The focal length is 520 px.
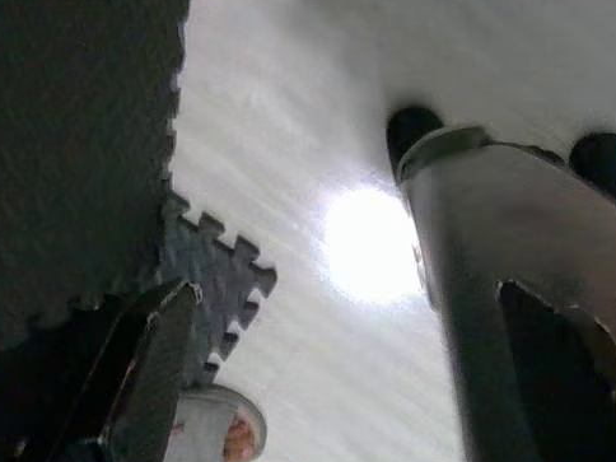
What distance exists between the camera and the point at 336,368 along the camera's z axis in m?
0.697

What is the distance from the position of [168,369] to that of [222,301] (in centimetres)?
59.0

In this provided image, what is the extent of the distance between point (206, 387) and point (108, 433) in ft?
2.221

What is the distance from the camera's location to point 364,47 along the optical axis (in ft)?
1.891

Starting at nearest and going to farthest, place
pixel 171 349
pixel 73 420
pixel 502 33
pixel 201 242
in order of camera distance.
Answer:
pixel 73 420 < pixel 171 349 < pixel 502 33 < pixel 201 242

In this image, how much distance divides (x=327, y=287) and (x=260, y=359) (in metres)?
0.139

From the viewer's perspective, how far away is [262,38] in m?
0.585

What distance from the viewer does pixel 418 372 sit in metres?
0.678

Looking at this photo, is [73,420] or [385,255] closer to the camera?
[73,420]

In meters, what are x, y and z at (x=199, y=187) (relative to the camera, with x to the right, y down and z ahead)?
(-0.134, -0.054, 0.642)

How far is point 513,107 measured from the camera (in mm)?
576

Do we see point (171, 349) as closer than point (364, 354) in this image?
Yes

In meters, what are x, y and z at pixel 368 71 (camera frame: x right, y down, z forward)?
(0.069, -0.181, 0.584)

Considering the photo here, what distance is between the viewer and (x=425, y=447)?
0.723 meters

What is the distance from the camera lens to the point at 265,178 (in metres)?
0.632

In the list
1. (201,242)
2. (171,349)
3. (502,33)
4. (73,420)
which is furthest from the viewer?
(201,242)

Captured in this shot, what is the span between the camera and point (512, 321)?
10.8 cm

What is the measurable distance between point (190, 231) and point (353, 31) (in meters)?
0.310

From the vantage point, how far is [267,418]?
0.721 m

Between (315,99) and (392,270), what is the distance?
22.9cm

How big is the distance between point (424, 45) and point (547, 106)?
0.154 meters

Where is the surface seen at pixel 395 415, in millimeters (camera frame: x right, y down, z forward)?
(116, 244, 700)

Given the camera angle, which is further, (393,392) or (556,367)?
(393,392)
